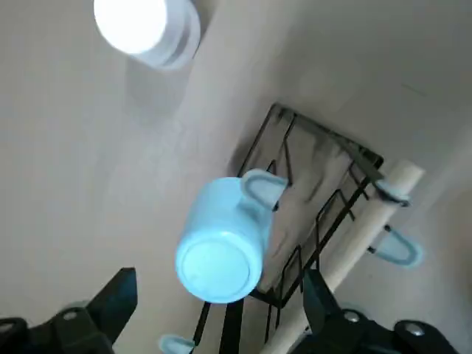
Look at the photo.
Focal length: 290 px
How far in front of the tool tip does the light blue cup at (222, 248) sit along the gripper's axis, ignoring sideways offset (mm)? Digits only. Answer: 21
What vertical jog, in the gripper frame, puts the fingertips in line with the light blue cup at (222, 248) (mm)? Digits only. Positive means down. Answer: -7
